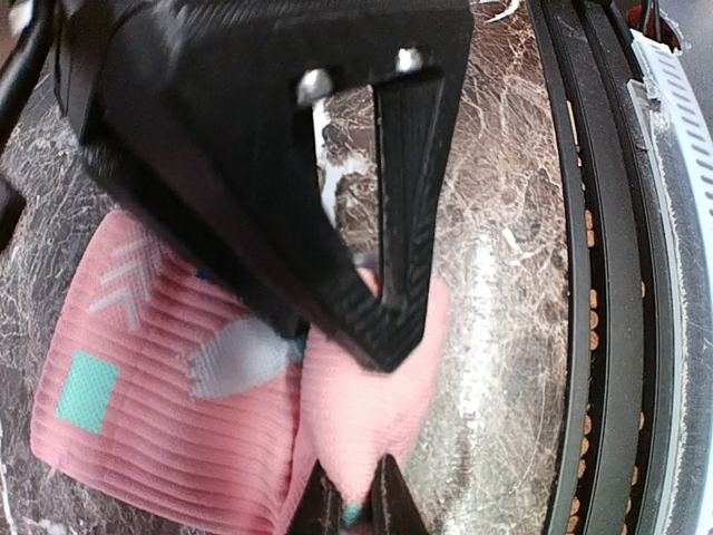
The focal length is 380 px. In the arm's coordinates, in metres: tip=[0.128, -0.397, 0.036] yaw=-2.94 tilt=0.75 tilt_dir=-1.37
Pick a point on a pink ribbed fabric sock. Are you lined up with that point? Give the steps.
Pink ribbed fabric sock: at (172, 400)
Going straight down, the gripper lands at: (355, 468)
Offset right in the picture ≈ -0.053 m
Offset up in the picture ≈ 0.016 m
Picture right, in the arm's axes = (cos(yaw), sin(yaw)) = (cos(-2.94), sin(-2.94)) = (-0.980, -0.200)
Picture up, in the arm's axes = (-sin(yaw), cos(yaw)) = (0.200, -0.980)
Move = offset right × picture right + offset up × picture up = -0.053 × (-0.980, -0.200) + 0.016 × (0.200, -0.980) = (0.055, -0.005) m
New position = tip + move = (0.128, -0.397) + (0.055, -0.005) = (0.183, -0.402) m
Distance to move = √(0.055² + (-0.005)²) = 0.055 m
Lined up (within 0.02 m)? 0.055 ≥ 0.02, so no
